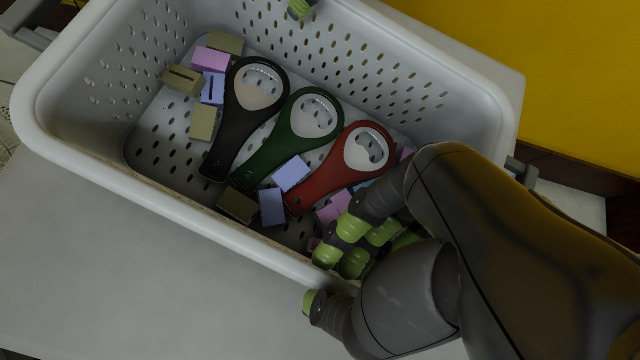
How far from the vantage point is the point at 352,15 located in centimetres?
22.3

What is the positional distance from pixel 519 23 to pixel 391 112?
329 millimetres

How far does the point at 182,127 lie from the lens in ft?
0.840

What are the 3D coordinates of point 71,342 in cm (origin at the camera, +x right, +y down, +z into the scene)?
(-15.2, 9.9, 21.3)

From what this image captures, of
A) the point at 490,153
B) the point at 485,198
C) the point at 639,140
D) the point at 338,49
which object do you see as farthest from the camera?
the point at 639,140

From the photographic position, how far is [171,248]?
0.239m

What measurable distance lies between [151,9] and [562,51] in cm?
55.2

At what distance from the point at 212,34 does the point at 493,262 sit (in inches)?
10.20

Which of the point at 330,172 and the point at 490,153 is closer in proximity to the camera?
the point at 490,153

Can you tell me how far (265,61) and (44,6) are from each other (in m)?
0.140

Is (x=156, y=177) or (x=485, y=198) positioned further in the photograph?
(x=156, y=177)

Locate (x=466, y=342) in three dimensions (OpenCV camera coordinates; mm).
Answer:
(34, 38, 81)

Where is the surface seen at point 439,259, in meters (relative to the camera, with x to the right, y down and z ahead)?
(0.033, 0.022, 0.095)

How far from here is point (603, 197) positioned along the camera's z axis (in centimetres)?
97.2

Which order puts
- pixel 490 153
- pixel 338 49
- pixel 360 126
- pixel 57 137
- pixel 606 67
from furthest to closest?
1. pixel 606 67
2. pixel 360 126
3. pixel 338 49
4. pixel 490 153
5. pixel 57 137

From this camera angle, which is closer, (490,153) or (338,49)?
(490,153)

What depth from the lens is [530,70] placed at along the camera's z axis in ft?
1.837

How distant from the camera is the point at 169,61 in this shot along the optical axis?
0.830 ft

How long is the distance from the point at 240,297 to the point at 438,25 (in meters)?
0.466

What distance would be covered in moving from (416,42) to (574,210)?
0.960 metres

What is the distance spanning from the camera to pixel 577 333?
6.1cm

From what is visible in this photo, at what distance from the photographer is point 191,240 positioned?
24.3cm

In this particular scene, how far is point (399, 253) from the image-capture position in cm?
10.4
